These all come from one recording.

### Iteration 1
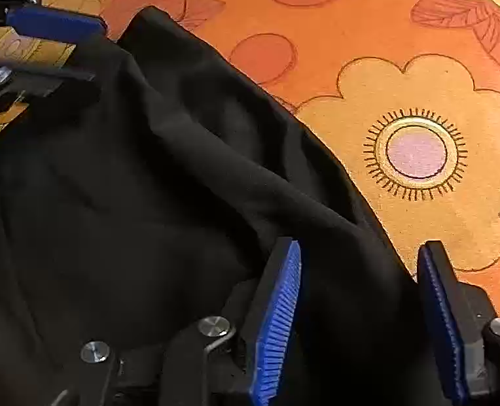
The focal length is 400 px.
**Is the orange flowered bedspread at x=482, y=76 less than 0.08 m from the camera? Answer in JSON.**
{"value": false}

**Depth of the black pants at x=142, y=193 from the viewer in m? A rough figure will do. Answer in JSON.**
{"value_m": 0.17}

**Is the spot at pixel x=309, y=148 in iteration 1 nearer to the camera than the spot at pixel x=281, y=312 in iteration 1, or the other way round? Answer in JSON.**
{"value": "spot at pixel x=281, y=312 in iteration 1"}


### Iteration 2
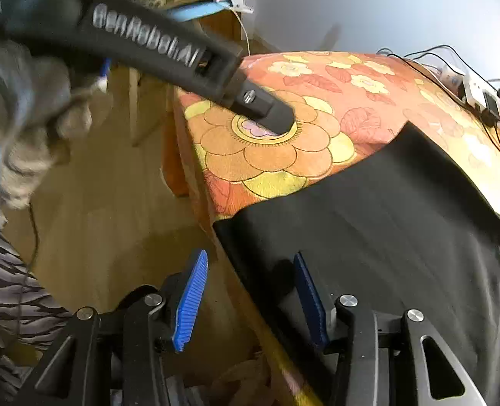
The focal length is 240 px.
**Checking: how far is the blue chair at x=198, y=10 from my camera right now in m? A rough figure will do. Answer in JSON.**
{"value_m": 0.42}


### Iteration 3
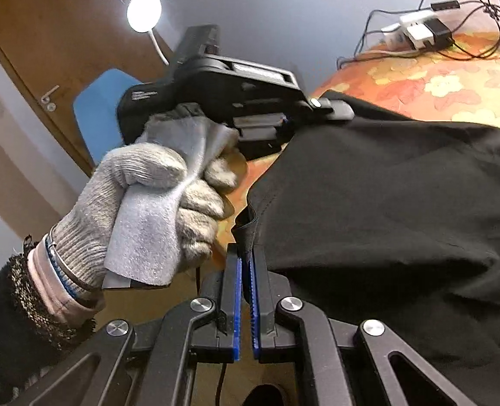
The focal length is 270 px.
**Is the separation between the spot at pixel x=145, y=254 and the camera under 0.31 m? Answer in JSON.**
{"value": true}


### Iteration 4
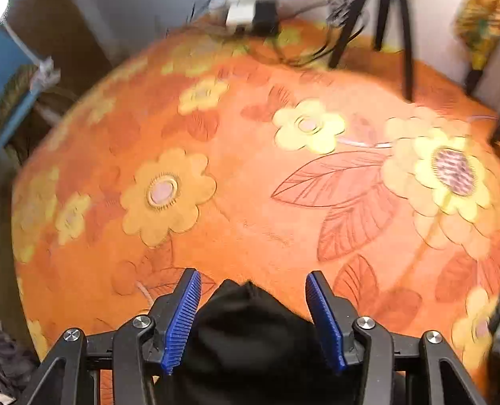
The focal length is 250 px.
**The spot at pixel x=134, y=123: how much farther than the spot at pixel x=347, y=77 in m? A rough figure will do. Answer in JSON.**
{"value_m": 0.05}

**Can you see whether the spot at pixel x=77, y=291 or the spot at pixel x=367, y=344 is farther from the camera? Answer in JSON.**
{"value": "spot at pixel x=77, y=291"}


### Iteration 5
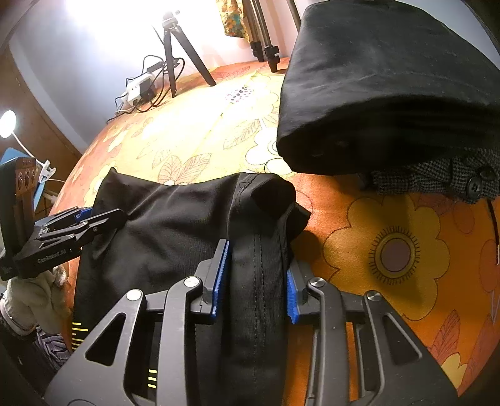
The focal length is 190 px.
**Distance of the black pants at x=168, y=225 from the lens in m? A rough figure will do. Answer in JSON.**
{"value_m": 0.15}

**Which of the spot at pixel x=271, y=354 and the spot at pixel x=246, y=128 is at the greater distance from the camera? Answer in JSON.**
{"value": "spot at pixel x=246, y=128"}

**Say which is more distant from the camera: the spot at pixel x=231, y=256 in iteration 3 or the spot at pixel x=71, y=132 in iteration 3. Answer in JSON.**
{"value": "spot at pixel x=71, y=132 in iteration 3"}

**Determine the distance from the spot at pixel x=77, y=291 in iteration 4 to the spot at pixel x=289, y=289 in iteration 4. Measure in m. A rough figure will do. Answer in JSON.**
{"value_m": 0.22}

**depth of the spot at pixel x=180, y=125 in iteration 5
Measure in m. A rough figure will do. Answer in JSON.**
{"value_m": 0.27}

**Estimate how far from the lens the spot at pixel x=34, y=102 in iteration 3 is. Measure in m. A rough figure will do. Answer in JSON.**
{"value_m": 1.14}

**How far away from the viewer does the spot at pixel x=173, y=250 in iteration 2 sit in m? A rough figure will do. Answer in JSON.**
{"value_m": 0.51}

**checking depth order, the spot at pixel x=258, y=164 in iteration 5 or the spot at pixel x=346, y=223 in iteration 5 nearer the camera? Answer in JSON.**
{"value": "spot at pixel x=346, y=223 in iteration 5"}

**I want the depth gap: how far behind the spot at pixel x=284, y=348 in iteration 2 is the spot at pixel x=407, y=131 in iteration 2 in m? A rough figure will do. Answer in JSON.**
{"value_m": 0.08}

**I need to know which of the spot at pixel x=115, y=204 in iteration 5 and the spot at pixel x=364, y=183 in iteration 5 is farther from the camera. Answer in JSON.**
{"value": "spot at pixel x=115, y=204 in iteration 5"}

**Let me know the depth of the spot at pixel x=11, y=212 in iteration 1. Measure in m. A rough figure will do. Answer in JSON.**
{"value_m": 0.18}

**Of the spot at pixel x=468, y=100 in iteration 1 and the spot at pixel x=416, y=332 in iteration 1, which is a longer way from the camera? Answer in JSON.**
{"value": "spot at pixel x=468, y=100 in iteration 1"}

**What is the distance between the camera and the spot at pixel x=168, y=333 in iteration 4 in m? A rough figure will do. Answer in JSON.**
{"value_m": 0.07}

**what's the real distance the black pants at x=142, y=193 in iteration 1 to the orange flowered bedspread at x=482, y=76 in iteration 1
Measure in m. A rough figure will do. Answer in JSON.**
{"value_m": 0.16}

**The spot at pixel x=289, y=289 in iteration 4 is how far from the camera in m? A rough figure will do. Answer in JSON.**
{"value_m": 0.17}

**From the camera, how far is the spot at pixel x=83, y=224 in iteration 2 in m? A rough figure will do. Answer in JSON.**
{"value_m": 0.54}

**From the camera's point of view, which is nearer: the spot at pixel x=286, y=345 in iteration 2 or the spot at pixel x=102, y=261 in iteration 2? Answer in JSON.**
{"value": "spot at pixel x=286, y=345 in iteration 2"}

